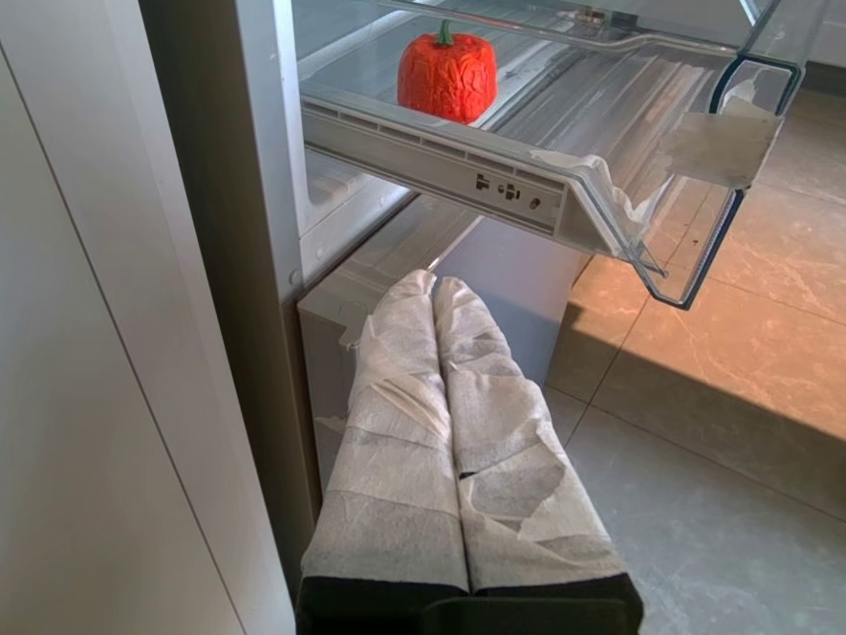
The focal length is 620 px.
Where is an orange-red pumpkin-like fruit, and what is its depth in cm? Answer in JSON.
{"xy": [446, 67], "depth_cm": 43.9}
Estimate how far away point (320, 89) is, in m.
0.428
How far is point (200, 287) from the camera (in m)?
0.360
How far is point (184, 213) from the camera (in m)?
0.326
